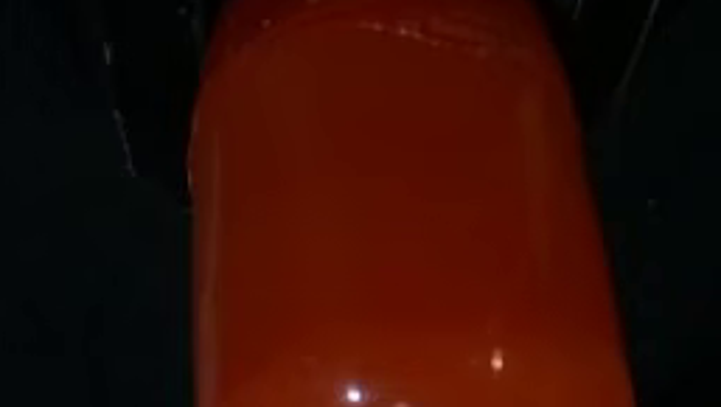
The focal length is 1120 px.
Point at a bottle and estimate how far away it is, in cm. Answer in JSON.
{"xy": [416, 380], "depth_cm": 6.2}
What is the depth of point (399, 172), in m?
0.064
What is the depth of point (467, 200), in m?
0.064
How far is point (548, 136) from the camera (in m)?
0.067
